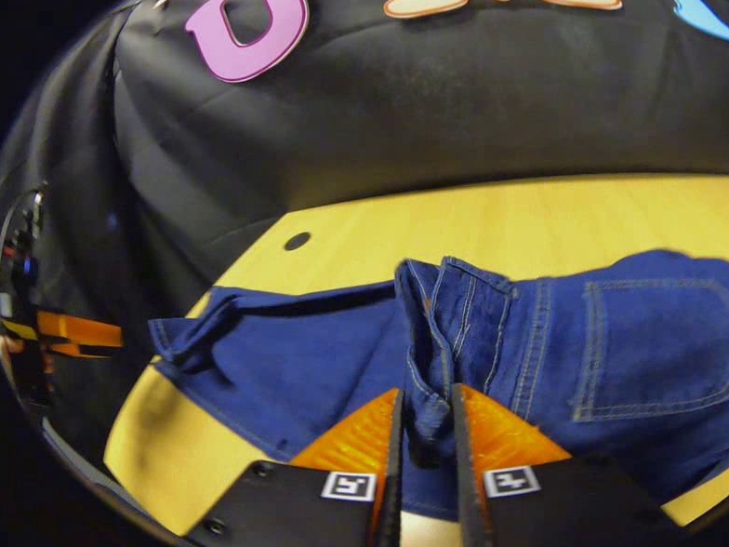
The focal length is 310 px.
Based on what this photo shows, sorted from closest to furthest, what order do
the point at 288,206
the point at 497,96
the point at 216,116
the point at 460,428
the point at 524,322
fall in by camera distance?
1. the point at 460,428
2. the point at 524,322
3. the point at 497,96
4. the point at 216,116
5. the point at 288,206

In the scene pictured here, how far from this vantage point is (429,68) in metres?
0.317

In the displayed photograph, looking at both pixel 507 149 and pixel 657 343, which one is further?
pixel 507 149

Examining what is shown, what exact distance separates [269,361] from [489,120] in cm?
44.6

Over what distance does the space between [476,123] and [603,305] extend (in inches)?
13.57

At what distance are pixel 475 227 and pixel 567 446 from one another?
1.029 feet

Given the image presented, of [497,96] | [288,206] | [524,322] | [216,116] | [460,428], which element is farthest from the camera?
[288,206]

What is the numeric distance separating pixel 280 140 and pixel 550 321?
52.4cm

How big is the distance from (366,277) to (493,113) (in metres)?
0.314

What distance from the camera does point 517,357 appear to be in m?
0.160

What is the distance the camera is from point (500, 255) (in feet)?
0.991

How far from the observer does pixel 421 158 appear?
1.450 feet

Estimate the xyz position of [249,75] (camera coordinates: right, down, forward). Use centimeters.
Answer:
(-22.6, -37.7, 38.7)

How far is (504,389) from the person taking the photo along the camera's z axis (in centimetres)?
14.8

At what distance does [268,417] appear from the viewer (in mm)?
227

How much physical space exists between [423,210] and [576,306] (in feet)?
1.016

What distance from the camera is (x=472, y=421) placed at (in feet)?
0.324

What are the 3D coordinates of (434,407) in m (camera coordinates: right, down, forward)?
(0.029, 0.070, 0.121)

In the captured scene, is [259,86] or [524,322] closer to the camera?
[524,322]

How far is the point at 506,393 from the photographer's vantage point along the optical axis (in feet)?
0.473

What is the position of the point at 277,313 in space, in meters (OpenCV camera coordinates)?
(-0.099, 0.051, 0.327)

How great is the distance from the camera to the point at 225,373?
0.288m

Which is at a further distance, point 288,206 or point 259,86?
point 288,206
